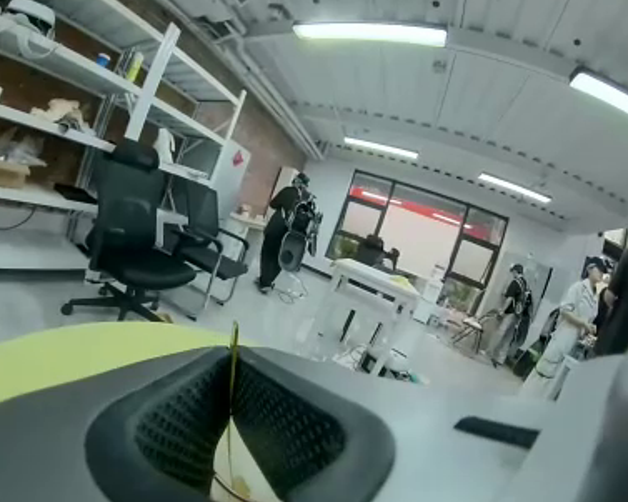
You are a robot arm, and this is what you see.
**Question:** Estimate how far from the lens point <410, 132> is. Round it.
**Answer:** Somewhere near 438 centimeters.

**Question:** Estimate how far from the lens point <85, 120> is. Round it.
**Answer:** Somewhere near 151 centimeters.

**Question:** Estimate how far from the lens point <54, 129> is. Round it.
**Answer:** Somewhere near 91 centimeters.

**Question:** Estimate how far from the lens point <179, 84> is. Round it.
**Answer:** Somewhere near 223 centimeters.

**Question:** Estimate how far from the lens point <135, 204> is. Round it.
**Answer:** Somewhere near 149 centimeters.

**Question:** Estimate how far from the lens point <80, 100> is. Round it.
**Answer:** Somewhere near 139 centimeters.

